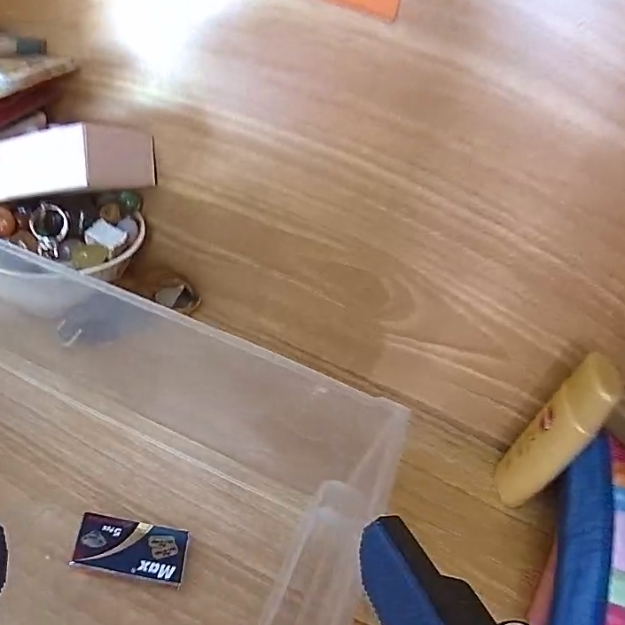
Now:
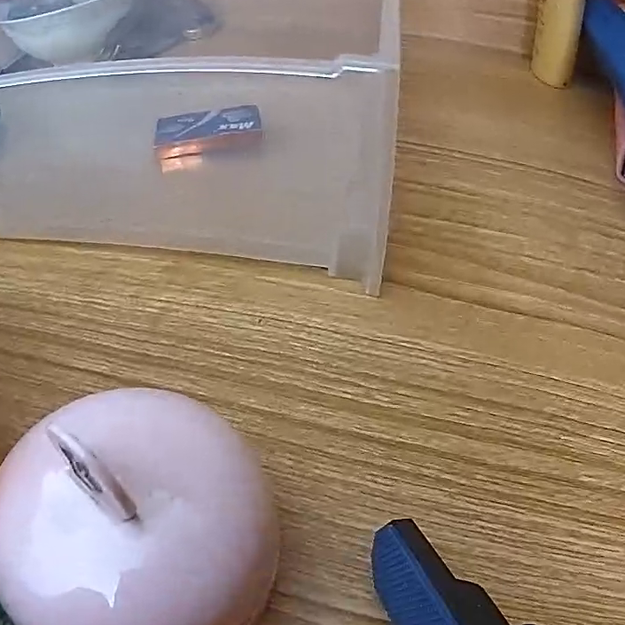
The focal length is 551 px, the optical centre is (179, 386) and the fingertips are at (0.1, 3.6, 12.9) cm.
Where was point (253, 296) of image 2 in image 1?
out of view
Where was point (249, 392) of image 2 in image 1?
out of view
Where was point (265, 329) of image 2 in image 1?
out of view
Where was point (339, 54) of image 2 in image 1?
[320, 482]
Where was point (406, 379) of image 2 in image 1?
out of view
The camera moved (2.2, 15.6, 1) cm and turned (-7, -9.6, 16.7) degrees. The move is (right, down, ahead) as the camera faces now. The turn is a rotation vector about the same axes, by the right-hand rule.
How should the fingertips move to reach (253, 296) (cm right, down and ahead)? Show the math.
Match in image 1: out of view, so can't triangulate
Estimated depth ≈ 17.7 cm
Right of the camera = (x − centre x) × depth / focal length = (253 − 179) × 17.7 / 551 = 2.4 cm
Down from the camera = (y − centre y) × depth / focal length = (296 − 386) × 17.7 / 551 = -2.9 cm
From the fingertips = (right, down, depth) − fingertips = (2.4, -2.9, 17.7) − (0.1, 3.6, 12.9) = (2.3, -6.5, 4.8) cm
Between the fingers? no
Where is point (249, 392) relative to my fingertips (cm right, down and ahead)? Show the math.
Match in image 1: out of view, so can't triangulate
Estimated depth ≈ 15.6 cm
Right of the camera = (x − centre x) × depth / focal length = (249 − 179) × 15.6 / 551 = 2.0 cm
Down from the camera = (y − centre y) × depth / focal length = (392 − 386) × 15.6 / 551 = 0.2 cm
From the fingertips = (right, down, depth) − fingertips = (2.0, 0.2, 15.6) − (0.1, 3.6, 12.9) = (1.9, -3.4, 2.7) cm
Between the fingers? no
